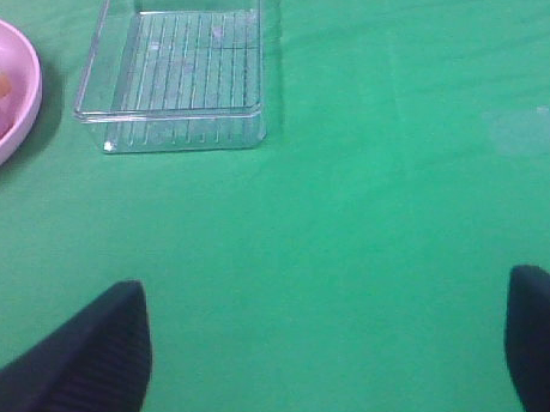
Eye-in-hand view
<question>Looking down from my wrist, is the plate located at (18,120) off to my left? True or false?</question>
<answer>true</answer>
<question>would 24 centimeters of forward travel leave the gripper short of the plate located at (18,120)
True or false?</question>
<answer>true</answer>
